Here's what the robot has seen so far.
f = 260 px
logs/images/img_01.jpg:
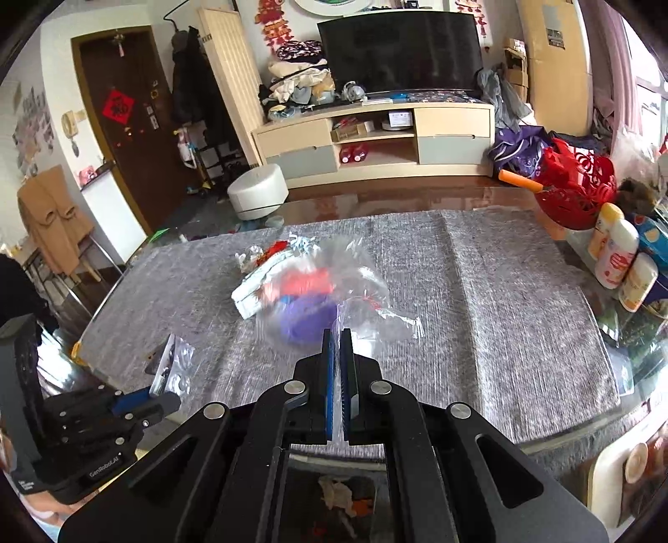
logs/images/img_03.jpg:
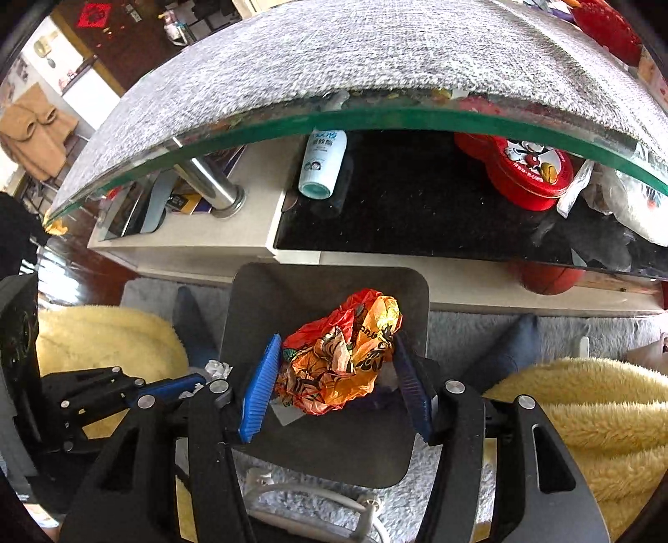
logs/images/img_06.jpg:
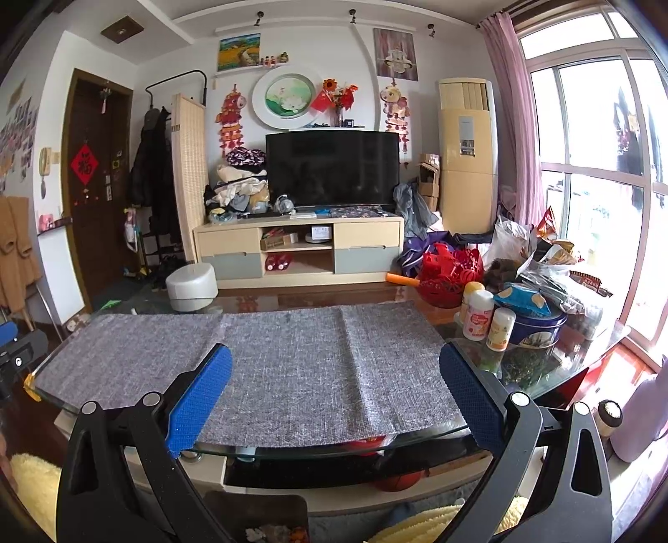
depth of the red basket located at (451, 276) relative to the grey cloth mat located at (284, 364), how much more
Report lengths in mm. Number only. 138
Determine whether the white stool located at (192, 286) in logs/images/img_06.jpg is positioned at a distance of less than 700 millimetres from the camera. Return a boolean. False
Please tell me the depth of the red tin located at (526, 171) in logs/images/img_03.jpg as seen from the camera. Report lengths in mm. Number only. 182
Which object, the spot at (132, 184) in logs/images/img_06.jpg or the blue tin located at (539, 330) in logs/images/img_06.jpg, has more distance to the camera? spot at (132, 184) in logs/images/img_06.jpg
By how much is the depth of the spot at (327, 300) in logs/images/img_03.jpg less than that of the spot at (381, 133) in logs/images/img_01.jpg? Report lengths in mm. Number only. 1155
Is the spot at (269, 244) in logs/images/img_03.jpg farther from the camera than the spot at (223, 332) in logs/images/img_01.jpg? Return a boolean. False
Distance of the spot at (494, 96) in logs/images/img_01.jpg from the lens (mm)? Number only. 1052
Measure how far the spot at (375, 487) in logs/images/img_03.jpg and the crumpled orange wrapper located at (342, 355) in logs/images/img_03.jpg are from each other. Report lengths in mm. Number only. 154
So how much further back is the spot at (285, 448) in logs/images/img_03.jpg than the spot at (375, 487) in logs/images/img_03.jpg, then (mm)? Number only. 32
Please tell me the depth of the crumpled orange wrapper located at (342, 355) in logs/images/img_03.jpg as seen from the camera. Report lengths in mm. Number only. 97
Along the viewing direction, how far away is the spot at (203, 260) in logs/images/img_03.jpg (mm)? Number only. 358
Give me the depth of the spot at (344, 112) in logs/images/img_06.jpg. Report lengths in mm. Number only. 1879
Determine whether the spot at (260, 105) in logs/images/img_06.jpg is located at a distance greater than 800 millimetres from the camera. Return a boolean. True
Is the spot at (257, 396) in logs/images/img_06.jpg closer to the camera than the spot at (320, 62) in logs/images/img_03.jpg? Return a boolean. False
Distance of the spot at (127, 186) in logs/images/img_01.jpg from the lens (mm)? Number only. 1451
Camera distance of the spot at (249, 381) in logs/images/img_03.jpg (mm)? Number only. 81
